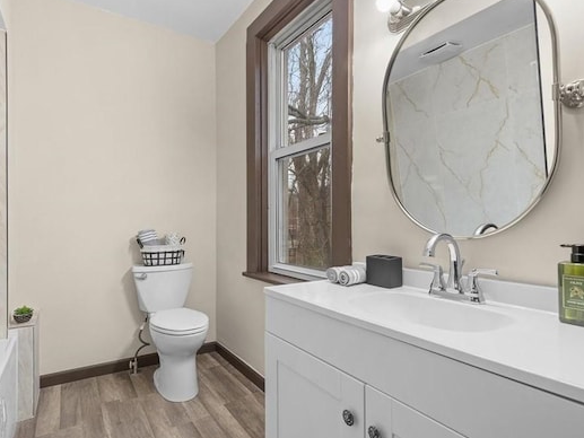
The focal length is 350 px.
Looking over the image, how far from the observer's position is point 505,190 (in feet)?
3.49

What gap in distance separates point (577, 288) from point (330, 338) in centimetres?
58

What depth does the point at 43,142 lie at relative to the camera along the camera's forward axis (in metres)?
2.03

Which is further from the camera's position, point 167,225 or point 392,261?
point 167,225

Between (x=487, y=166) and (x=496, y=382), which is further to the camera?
(x=487, y=166)

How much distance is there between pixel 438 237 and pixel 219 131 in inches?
77.8

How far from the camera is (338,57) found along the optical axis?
5.14 ft

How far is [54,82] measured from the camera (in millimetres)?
2070

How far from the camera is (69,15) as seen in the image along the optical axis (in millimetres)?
2117

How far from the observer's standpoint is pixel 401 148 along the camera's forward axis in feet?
4.43

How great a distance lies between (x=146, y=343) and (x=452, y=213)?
2.10 m

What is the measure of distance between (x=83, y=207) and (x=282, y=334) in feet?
5.57

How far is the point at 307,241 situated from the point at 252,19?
1458mm

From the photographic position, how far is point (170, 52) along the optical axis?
97.9 inches

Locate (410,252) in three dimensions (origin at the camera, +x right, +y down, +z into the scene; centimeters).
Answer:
(42, 12, 130)

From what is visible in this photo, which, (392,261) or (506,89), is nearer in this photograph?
(506,89)

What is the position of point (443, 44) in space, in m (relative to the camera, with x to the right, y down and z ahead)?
(0.50, -0.58, 1.22)

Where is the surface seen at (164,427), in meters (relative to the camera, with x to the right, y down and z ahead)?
(-0.62, 1.01, 1.68)

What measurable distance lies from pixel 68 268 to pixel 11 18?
4.94 ft

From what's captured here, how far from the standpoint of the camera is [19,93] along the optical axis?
196cm

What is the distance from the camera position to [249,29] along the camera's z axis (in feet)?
7.38

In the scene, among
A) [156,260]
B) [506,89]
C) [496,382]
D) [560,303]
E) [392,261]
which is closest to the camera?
[496,382]

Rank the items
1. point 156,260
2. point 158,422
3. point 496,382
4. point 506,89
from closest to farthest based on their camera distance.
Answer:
1. point 496,382
2. point 506,89
3. point 158,422
4. point 156,260
